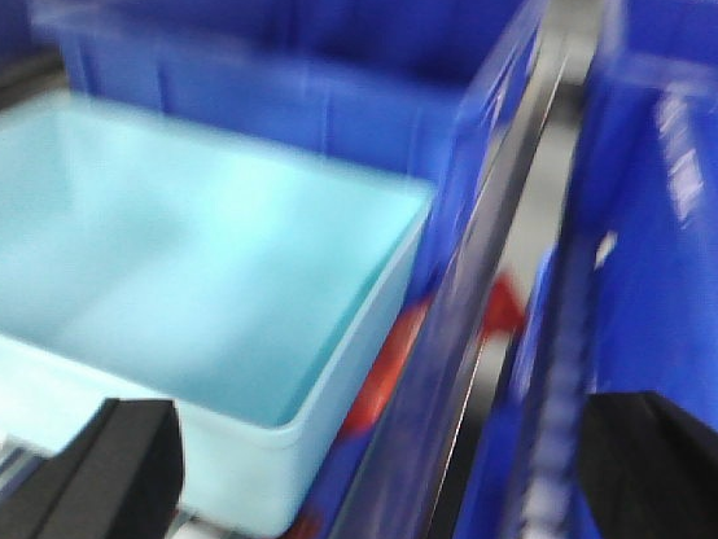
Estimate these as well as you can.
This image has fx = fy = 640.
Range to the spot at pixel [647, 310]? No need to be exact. Close to 377 millimeters.
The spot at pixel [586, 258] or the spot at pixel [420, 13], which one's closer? The spot at pixel [586, 258] is closer.
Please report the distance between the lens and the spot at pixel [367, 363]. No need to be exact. 399 millimeters from the camera.
